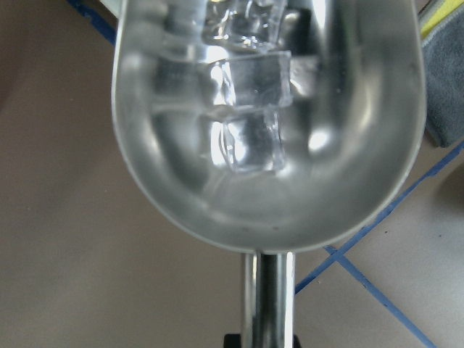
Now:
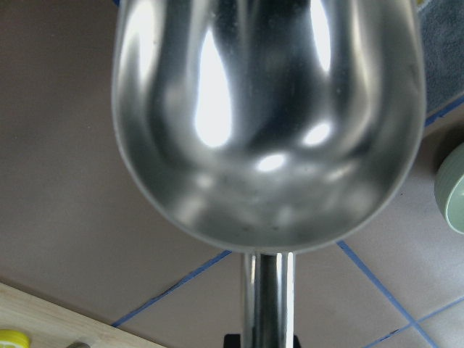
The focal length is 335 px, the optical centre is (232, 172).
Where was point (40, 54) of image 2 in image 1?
[58, 119]
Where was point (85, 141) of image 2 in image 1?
[103, 206]
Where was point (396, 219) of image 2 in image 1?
[441, 264]
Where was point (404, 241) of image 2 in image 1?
[453, 290]
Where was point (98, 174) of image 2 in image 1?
[116, 242]
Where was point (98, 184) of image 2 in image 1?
[115, 254]
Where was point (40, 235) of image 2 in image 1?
[51, 321]
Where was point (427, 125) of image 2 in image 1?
[455, 156]
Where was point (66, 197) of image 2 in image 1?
[81, 272]
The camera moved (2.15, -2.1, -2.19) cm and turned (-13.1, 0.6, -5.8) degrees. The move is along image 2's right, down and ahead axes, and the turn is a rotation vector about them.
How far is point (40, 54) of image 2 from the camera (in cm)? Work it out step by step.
Same point in image 1: (58, 119)
Lens distortion: small
With the camera's turn undone = (58, 119) rotated by (13.1, -0.6, 5.8) degrees = (51, 16)
Disparity in y = 16 - 54 = -38 px
Pixels from centre = 16 - 172 = -156 px
Depth = (focal length * move down - pixels from centre * move ahead) / disparity = (335 * (-2.1) - (-156) * (-2.19)) / (-38) = (-703.5 - 341.64) / (-38) = -1045.14 / (-38) = 27.5 cm
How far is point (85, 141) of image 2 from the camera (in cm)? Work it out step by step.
Same point in image 1: (103, 206)
Lens distortion: small
With the camera's turn undone = (103, 206) rotated by (13.1, -0.6, 5.8) degrees = (99, 116)
Disparity in y = 116 - 141 = -25 px
Pixels from centre = 116 - 172 = -56 px
Depth = (focal length * move down - pixels from centre * move ahead) / disparity = (335 * (-2.1) - (-56) * (-2.19)) / (-25) = (-703.5 - 122.64) / (-25) = -826.14 / (-25) = 33.0 cm
